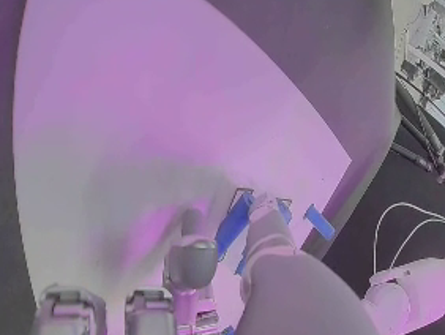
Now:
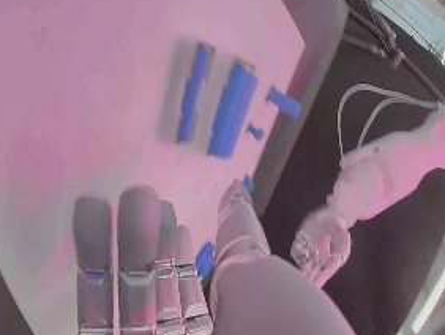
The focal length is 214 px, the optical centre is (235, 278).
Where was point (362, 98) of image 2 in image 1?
[401, 215]
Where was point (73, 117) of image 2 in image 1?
[115, 251]
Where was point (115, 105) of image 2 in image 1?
[152, 242]
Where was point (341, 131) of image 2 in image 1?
[376, 250]
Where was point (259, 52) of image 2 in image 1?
[297, 185]
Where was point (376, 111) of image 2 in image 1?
[414, 230]
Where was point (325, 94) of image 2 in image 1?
[368, 205]
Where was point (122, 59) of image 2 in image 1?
[161, 208]
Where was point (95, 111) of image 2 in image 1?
[134, 246]
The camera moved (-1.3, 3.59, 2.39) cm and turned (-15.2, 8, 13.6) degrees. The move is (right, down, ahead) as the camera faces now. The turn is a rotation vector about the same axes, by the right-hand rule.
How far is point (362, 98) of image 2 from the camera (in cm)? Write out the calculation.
Same point in image 1: (401, 215)
Lens distortion: too large to triangulate
Estimated depth ≈ 52.9 cm
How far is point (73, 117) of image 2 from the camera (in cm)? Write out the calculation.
Same point in image 1: (115, 251)
Lens distortion: too large to triangulate
Estimated depth ≈ 6.7 cm
